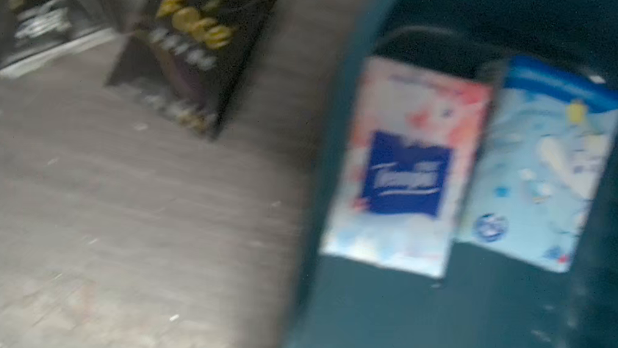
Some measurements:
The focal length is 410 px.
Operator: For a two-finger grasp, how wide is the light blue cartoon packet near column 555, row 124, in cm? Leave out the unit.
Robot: 4.9
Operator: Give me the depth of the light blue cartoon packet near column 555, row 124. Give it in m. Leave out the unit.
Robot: 0.156
